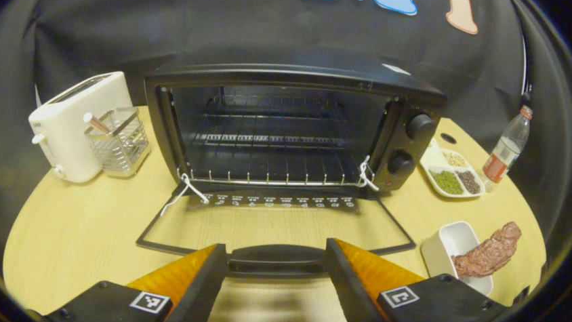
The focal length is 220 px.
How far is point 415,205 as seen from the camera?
300mm

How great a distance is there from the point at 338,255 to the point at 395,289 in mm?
55

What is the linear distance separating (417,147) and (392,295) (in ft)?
0.752

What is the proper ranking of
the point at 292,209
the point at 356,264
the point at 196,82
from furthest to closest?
1. the point at 292,209
2. the point at 196,82
3. the point at 356,264

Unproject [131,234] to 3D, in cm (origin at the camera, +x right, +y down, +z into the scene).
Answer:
(-20.6, 11.8, 22.4)

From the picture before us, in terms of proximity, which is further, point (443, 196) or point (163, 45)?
point (163, 45)

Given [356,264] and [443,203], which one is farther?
[443,203]

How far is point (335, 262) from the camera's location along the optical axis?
12.5 cm

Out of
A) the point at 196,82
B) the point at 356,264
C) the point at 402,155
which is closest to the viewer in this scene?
the point at 356,264

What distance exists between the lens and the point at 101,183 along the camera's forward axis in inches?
11.54

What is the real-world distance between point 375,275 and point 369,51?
1.854 ft

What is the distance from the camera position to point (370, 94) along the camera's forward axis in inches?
7.82

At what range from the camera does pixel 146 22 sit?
0.357 metres

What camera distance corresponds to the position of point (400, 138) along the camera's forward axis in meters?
0.238

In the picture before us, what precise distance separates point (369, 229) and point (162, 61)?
0.614 m

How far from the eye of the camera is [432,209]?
291 mm

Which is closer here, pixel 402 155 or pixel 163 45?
pixel 402 155

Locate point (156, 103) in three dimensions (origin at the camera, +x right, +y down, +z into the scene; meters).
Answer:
(-0.134, -0.067, 0.190)

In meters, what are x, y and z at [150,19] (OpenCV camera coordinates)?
(-0.339, -0.407, 0.356)

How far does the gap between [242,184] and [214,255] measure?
7.38 inches

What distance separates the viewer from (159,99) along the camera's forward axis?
7.44 inches

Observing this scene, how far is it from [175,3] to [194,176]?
48.7cm

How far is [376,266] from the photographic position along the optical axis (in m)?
0.104
